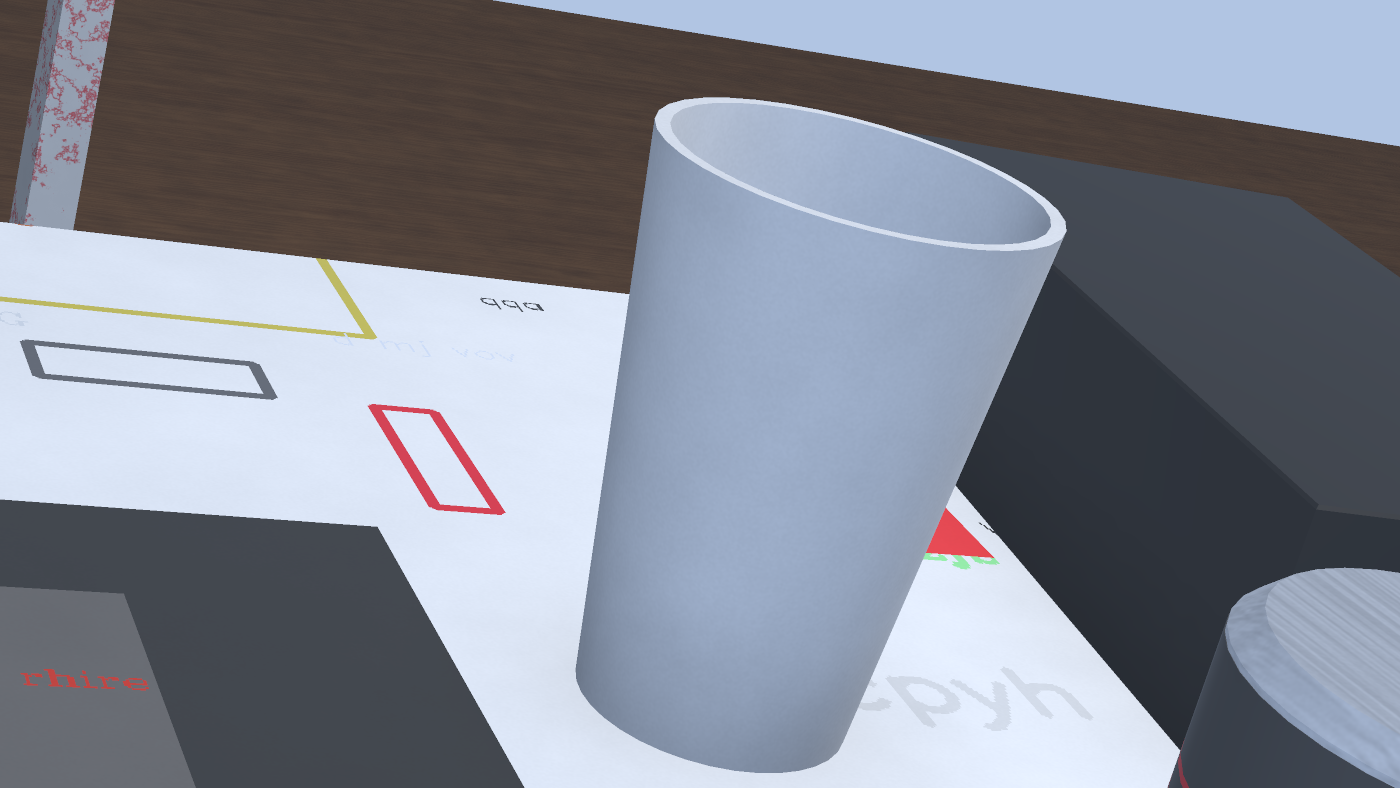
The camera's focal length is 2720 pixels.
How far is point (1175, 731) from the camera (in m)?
0.586
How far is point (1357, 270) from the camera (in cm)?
73.9
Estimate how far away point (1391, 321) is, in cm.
69.7
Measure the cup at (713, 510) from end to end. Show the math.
Physical size: about 13.1 cm
Opposite edges: (619, 727), (881, 126)
Size in the image = sqrt((881 - 619)^2 + (727 - 126)^2) = 656 px
